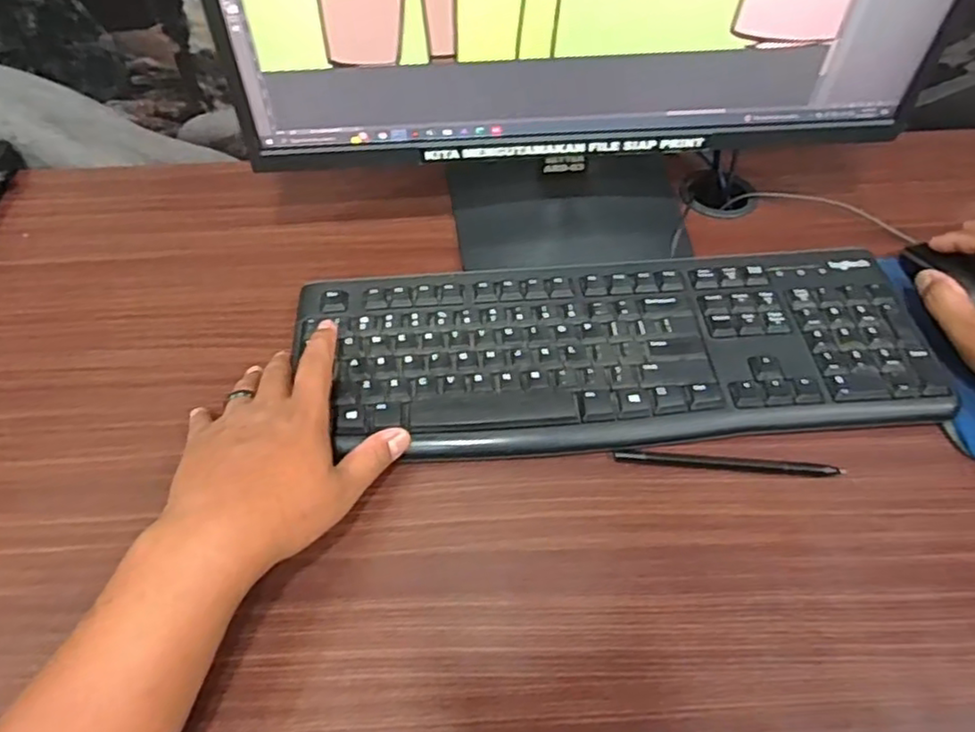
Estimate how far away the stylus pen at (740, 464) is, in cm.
41.5
